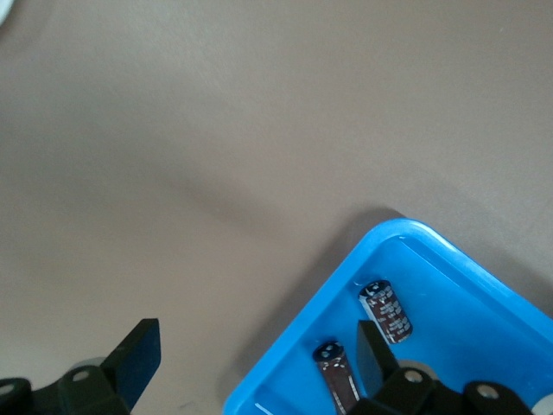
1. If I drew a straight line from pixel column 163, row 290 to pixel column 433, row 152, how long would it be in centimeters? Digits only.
27.6
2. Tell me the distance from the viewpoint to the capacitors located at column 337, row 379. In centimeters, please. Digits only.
29.2
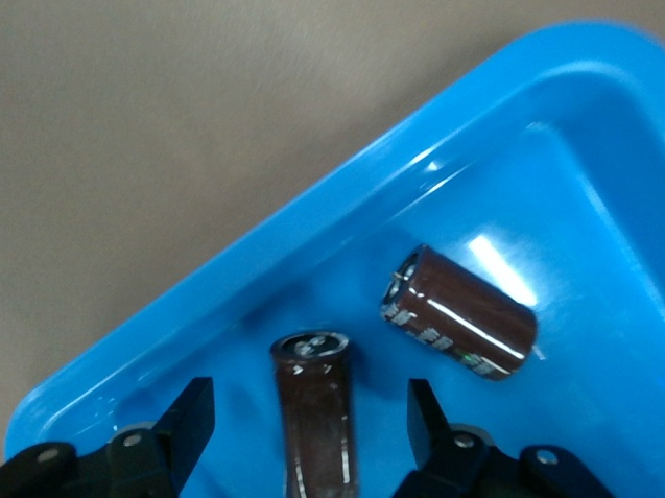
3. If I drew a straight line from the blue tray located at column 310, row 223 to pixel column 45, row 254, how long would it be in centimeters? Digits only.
12.0
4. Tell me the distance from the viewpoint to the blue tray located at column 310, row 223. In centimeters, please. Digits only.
12.3
